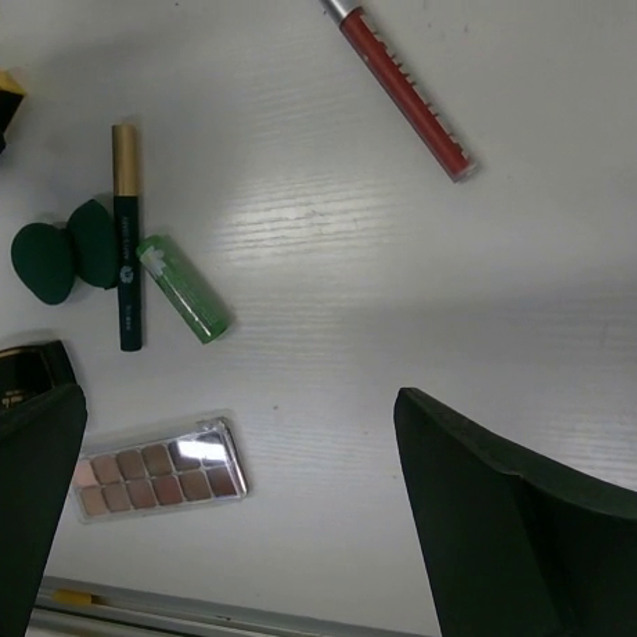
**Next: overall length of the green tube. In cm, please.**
Probably 6.9 centimeters.

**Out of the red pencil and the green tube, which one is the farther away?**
The green tube is farther.

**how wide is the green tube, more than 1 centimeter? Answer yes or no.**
yes

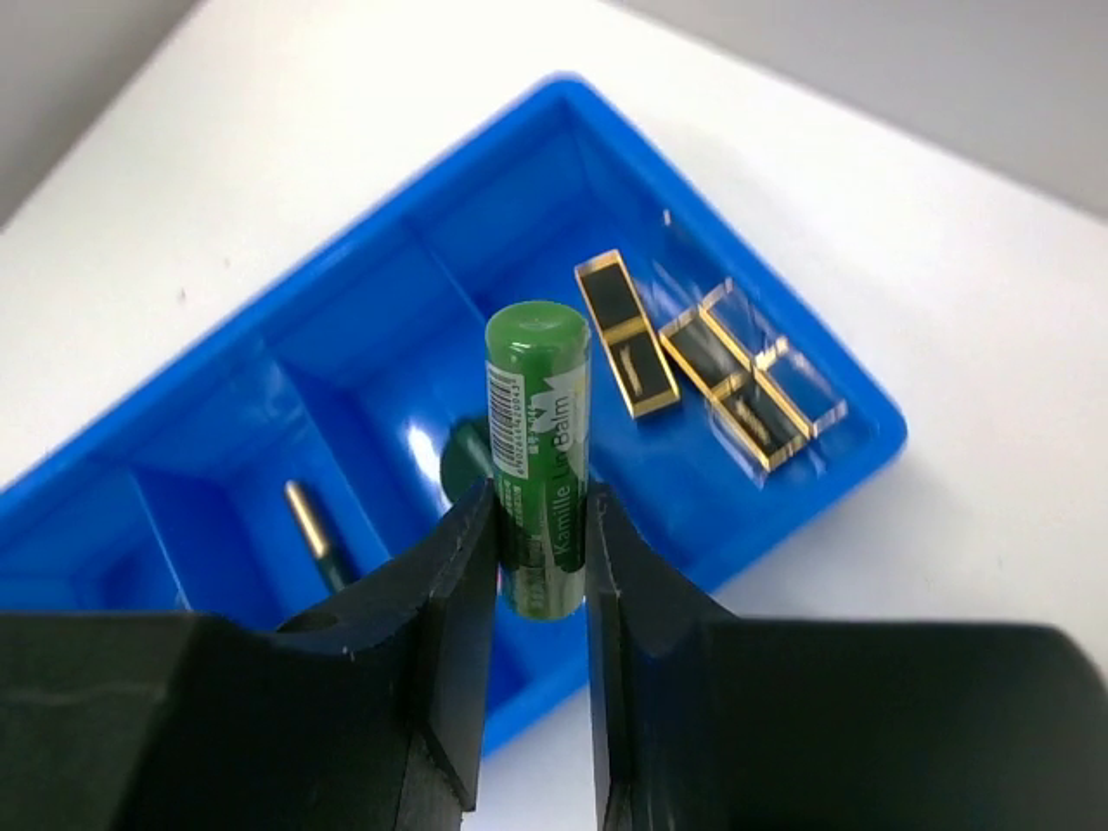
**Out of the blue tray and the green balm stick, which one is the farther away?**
The blue tray is farther.

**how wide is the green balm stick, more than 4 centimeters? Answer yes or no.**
no

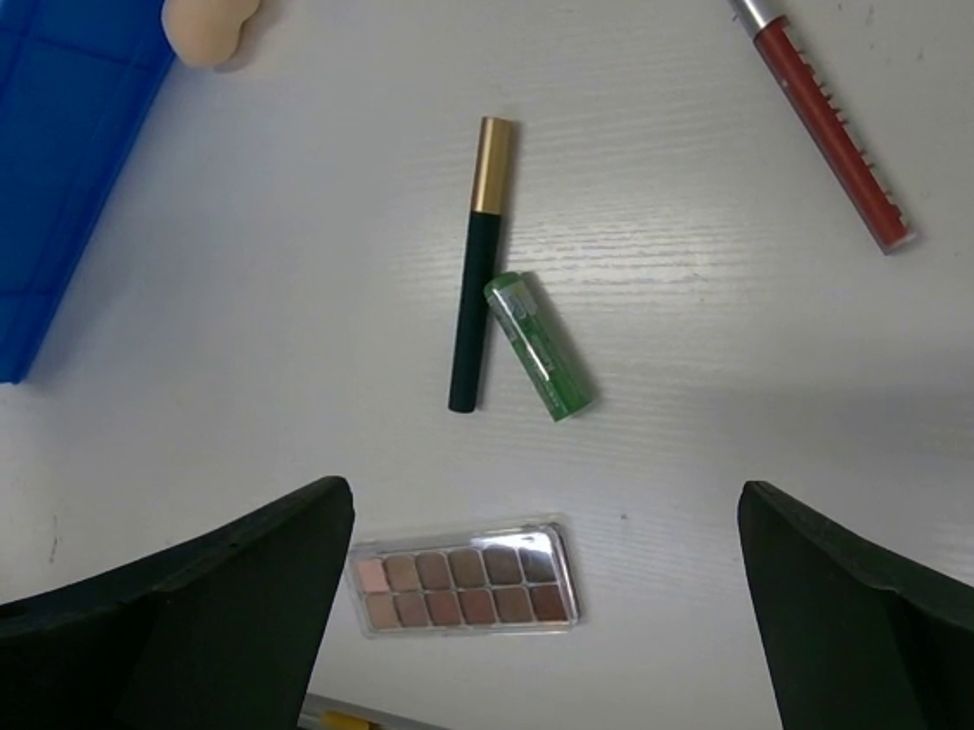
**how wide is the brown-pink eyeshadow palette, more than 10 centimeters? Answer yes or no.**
no

